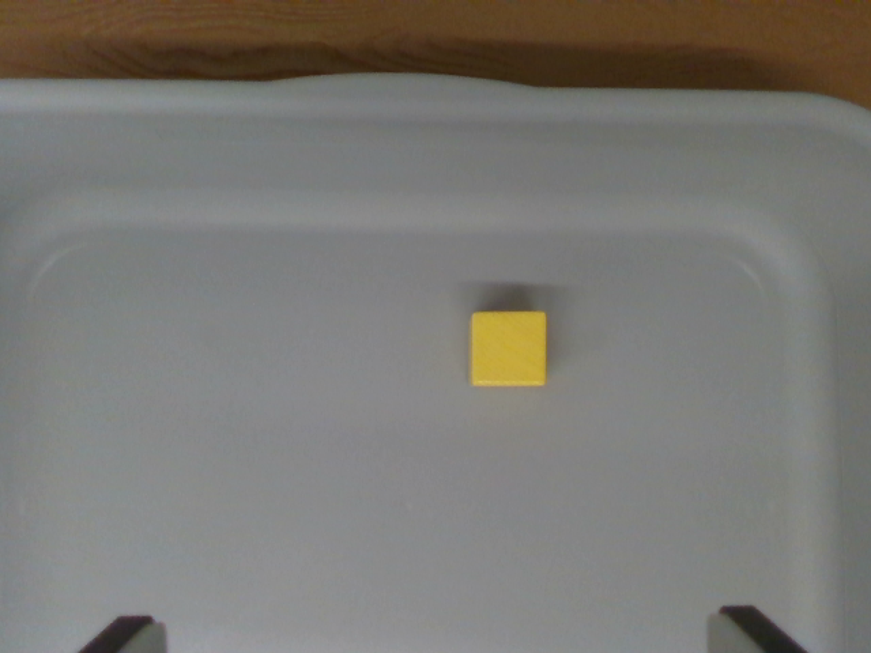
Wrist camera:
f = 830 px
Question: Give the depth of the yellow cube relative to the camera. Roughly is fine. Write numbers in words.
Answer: Forty-nine centimetres

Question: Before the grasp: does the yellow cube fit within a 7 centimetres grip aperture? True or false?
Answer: True

